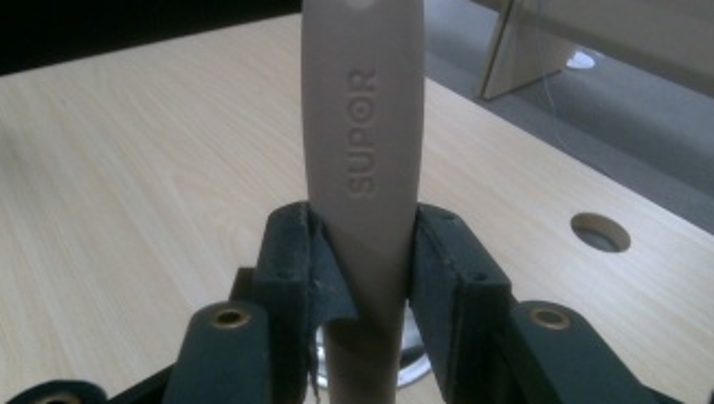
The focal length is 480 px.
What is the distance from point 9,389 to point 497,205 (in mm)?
390

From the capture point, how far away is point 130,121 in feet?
1.561

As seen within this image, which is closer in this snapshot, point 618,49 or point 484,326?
point 484,326

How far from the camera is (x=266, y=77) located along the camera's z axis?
0.573 metres

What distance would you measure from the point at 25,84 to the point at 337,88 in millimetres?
578

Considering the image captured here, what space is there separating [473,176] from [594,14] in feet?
4.877

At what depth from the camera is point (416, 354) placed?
31.1cm

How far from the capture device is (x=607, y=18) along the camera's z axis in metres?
1.631

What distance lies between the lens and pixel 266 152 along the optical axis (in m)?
0.462

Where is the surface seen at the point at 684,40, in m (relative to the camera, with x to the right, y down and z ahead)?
(0.968, -0.480, 1.508)

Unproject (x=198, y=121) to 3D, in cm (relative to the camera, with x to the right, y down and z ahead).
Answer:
(-16.6, -8.4, 48.8)

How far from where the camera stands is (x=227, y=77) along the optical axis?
56.4 centimetres

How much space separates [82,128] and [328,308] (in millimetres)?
474

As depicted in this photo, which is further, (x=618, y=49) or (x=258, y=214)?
(x=618, y=49)

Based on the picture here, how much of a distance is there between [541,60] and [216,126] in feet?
6.507

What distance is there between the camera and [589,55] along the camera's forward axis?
2526 millimetres

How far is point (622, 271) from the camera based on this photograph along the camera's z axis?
39.6 cm

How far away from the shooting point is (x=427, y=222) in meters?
0.095

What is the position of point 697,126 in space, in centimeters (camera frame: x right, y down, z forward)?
(143.4, -32.1, 214.8)

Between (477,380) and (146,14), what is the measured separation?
765 mm

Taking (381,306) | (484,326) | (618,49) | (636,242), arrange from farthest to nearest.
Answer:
(618,49), (636,242), (381,306), (484,326)

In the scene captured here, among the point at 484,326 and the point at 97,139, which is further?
the point at 97,139

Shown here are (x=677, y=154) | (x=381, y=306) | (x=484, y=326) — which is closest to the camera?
(x=484, y=326)
